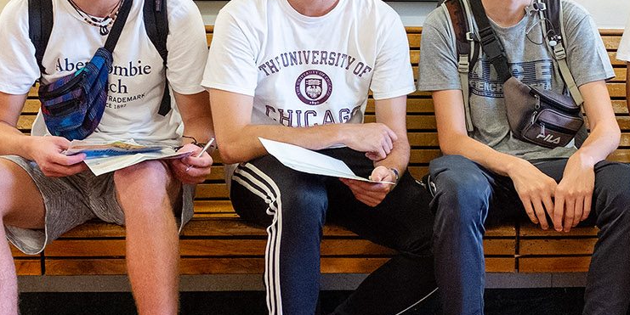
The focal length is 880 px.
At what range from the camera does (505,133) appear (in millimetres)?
2552

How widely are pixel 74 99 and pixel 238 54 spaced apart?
480 millimetres

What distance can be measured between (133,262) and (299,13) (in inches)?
33.1

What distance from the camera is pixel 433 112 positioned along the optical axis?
316 centimetres

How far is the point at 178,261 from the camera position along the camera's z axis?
2.36m

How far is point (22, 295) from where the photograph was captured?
11.1 feet

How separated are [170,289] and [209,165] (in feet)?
1.20

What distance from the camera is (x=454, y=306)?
7.15 ft

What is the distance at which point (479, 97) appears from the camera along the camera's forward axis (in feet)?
8.46

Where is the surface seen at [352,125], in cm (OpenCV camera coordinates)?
(10, -9, 243)

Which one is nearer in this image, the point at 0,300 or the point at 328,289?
the point at 0,300

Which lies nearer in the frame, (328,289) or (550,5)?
(550,5)

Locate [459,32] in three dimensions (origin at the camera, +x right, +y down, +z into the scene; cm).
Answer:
(43, -37, 258)

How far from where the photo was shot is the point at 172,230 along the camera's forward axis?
2.31 meters

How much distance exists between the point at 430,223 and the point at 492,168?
0.76 feet

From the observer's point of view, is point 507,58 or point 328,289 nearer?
point 507,58

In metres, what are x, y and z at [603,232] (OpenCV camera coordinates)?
(0.74, 0.19, 2.22)

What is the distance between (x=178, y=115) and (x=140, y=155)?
415 mm

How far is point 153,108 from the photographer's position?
103 inches

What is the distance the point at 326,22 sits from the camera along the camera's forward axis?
2.51 m

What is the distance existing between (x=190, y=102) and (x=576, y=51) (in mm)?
1140
